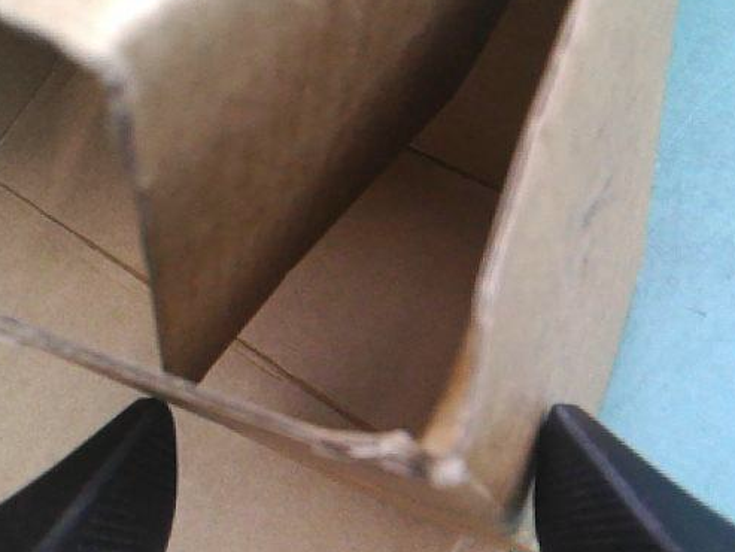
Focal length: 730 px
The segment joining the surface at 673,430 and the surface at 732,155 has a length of 0.10m.
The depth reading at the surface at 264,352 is 0.28m.
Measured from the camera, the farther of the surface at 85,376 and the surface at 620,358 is the surface at 85,376.
